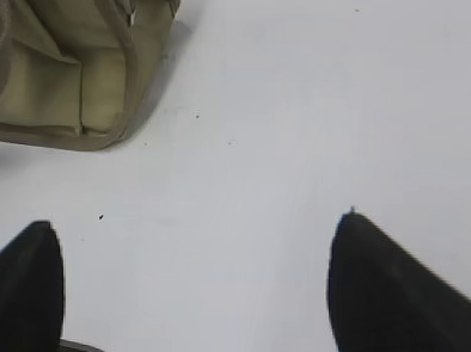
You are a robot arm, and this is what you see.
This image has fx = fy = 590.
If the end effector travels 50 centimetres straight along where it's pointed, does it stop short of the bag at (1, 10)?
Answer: no
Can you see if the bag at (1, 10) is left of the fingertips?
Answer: yes
